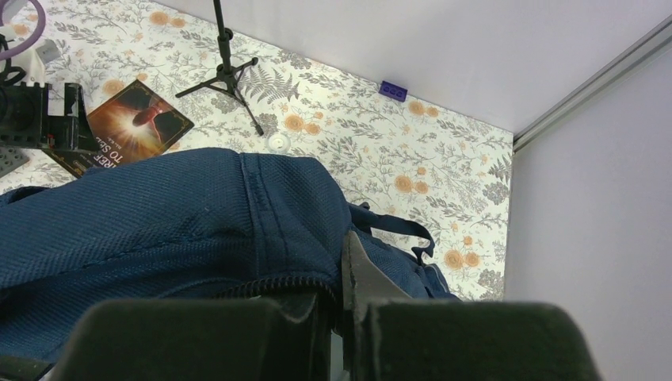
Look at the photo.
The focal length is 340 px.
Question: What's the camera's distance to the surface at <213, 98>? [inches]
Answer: 27.8 inches from the camera.

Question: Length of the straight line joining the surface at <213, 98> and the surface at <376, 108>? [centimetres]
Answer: Around 35.2 centimetres, point to point.

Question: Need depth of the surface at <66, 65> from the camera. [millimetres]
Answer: Maybe 669 millimetres.

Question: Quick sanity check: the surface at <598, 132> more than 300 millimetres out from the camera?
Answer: yes

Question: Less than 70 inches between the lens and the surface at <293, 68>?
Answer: yes

